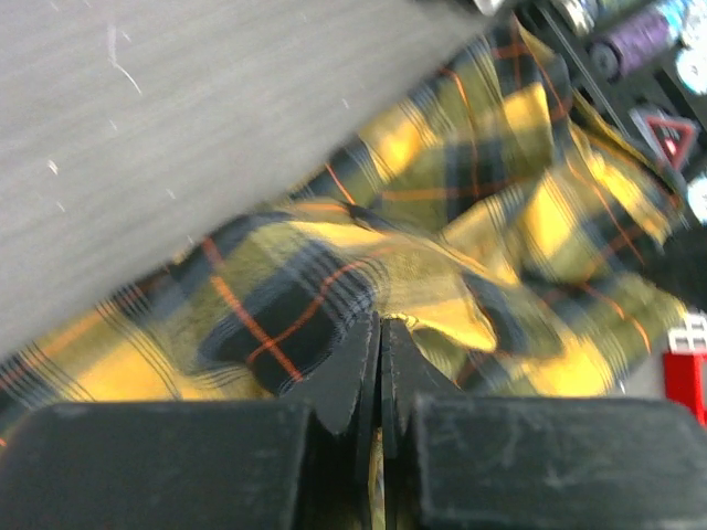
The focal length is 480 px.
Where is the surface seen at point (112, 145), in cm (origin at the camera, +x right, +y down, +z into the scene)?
(-16.8, -8.4, 34.4)

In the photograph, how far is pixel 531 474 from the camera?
0.030 m

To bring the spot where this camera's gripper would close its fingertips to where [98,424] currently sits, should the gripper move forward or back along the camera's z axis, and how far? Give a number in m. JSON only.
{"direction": "back", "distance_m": 0.115}

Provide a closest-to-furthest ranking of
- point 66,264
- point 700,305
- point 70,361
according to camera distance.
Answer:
point 700,305
point 70,361
point 66,264

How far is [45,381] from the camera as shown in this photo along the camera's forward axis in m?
0.295

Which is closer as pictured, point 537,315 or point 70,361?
point 70,361

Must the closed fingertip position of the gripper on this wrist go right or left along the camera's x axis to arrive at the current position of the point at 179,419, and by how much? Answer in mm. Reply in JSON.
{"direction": "left", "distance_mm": 20}

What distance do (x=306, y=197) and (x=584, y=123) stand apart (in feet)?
0.774

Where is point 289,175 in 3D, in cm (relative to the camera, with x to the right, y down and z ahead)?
(-4.8, -6.9, 37.0)

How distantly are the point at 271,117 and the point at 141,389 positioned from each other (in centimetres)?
21.5

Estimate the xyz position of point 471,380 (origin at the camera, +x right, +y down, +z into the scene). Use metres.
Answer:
(0.090, 0.088, 0.357)

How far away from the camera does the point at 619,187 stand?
0.367 m

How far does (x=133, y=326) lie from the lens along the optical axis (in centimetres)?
31.3

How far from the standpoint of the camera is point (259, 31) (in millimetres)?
385

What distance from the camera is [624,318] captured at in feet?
1.184

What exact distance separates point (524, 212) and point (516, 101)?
83 millimetres

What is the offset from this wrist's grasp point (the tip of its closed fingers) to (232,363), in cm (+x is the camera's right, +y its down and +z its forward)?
(-8.3, 4.3, 15.2)

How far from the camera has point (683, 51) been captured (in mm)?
417

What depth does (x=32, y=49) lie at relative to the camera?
0.343 meters

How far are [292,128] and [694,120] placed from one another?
36.3cm

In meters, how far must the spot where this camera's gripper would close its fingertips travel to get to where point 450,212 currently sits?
0.240

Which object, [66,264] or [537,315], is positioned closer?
[66,264]

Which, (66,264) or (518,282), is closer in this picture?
(66,264)

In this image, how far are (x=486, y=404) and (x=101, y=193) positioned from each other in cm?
35.8

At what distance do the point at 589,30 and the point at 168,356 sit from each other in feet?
1.390

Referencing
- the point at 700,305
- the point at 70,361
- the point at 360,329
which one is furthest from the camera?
the point at 70,361

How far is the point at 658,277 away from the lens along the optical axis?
0.173m
